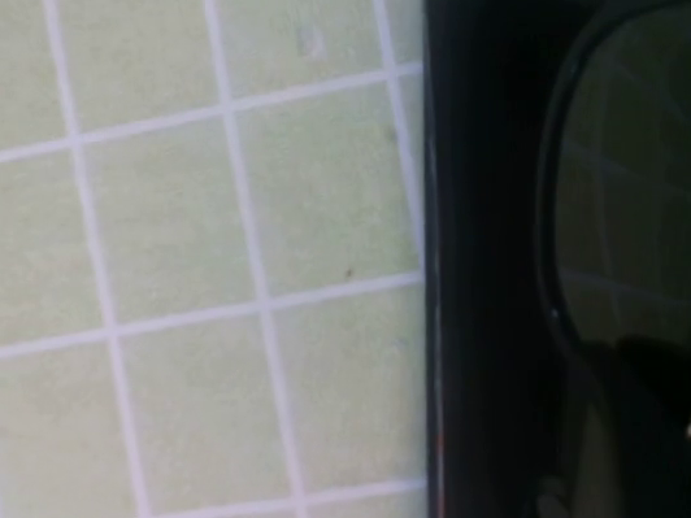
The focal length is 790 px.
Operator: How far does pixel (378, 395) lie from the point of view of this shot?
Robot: 0.214 m
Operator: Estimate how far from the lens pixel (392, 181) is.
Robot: 0.212 m
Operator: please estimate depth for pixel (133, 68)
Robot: 0.223 m
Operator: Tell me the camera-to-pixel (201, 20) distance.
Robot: 0.221 m
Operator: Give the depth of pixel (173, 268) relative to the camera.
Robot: 0.222 m
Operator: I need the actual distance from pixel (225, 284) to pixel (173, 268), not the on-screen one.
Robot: 0.016 m
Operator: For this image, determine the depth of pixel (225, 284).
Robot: 0.220 m
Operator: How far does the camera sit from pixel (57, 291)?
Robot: 0.227 m
